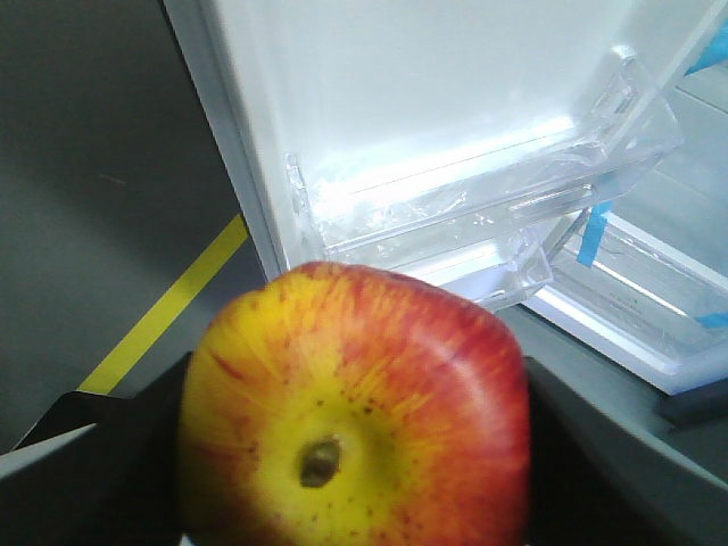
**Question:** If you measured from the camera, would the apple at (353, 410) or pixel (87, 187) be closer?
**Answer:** The apple at (353, 410)

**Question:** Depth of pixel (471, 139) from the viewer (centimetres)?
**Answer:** About 48.6 centimetres

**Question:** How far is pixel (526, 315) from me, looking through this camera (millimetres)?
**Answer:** About 1165 millimetres

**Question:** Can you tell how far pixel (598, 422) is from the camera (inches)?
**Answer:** About 3.4 inches

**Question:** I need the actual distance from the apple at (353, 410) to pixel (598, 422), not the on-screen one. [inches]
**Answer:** About 1.5 inches

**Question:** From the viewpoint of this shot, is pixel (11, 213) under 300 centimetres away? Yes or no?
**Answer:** Yes

